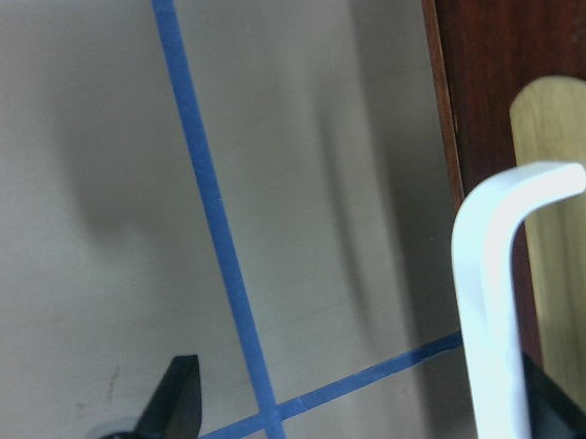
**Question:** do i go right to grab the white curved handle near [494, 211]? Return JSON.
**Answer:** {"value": true}

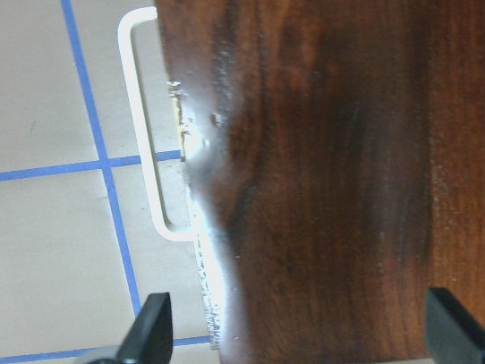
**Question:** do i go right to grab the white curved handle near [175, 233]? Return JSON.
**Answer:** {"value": false}

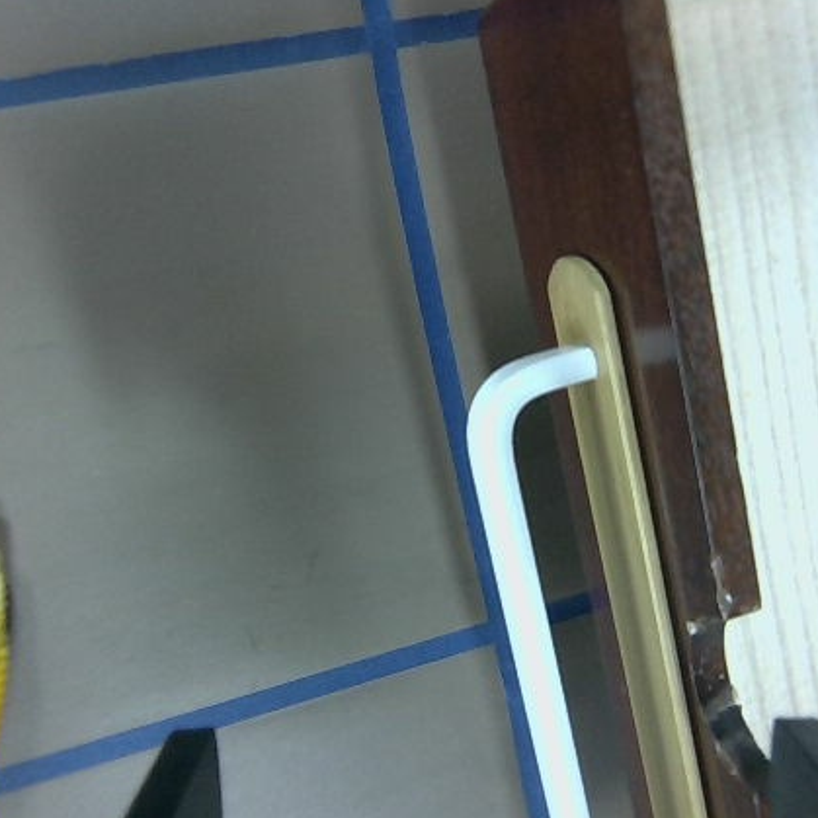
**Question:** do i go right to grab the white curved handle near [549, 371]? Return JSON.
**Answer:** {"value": true}

